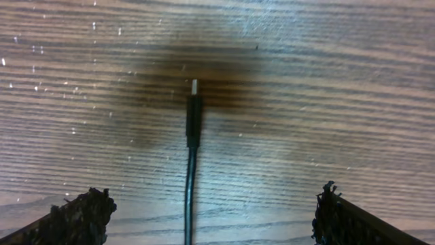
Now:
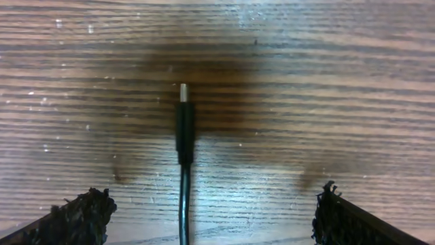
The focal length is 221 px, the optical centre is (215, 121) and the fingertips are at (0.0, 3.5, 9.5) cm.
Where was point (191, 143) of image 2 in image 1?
[198, 132]
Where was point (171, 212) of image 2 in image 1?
[177, 193]
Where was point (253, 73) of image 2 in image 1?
[253, 73]
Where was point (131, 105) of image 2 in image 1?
[149, 96]
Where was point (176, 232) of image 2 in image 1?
[180, 212]
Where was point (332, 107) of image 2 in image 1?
[320, 105]
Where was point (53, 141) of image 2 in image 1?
[80, 125]
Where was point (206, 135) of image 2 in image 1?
[211, 125]
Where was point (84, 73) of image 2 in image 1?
[111, 68]
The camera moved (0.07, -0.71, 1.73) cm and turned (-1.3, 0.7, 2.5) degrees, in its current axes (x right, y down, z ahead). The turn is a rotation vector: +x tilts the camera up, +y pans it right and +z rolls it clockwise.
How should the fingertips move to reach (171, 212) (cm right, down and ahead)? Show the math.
Same point in image 1: (177, 193)
Lens distortion: small
Without the rotation = (177, 193) rotated by (1.3, -0.7, -2.5) degrees = (178, 189)
Parallax in y = 189 - 212 = -23 px
Pixels from centre = 189 - 121 = 68 px
Depth = (focal length * move down - pixels from centre * move ahead) / parallax = (221 * (-0.71) - 68 * 1.73) / (-23) = (-156.91 - 117.64) / (-23) = -274.55 / (-23) = 11.9 cm
Right of the camera = (x - centre x) * depth / focal length = (171 - 215) * 11.9 / 221 = -2.4 cm
Down from the camera = (y - centre y) * depth / focal length = (212 - 121) * 11.9 / 221 = 4.9 cm
Offset = (right, down, depth) - fingertips = (-2.4, 4.9, 11.9) - (0.0, 3.5, 9.5) = (-2.4, 1.4, 2.4) cm
If I closed now, would that point be between the fingertips? no
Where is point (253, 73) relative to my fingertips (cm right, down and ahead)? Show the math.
Same point in image 1: (253, 73)
Lens distortion: small
Without the rotation = (253, 73) rotated by (1.3, -0.7, -2.5) degrees = (248, 66)
Parallax in y = 66 - 73 = -7 px, too small to triangulate
Depth by eye ≈ 9.6 cm
Right of the camera = (x - centre x) * depth / focal length = (253 - 215) * 9.6 / 221 = 1.7 cm
Down from the camera = (y - centre y) * depth / focal length = (73 - 121) * 9.6 / 221 = -2.1 cm
Offset = (right, down, depth) - fingertips = (1.7, -2.1, 9.6) - (0.0, 3.5, 9.5) = (1.7, -5.6, 0.1) cm
If I closed now, would that point be between the fingertips? no
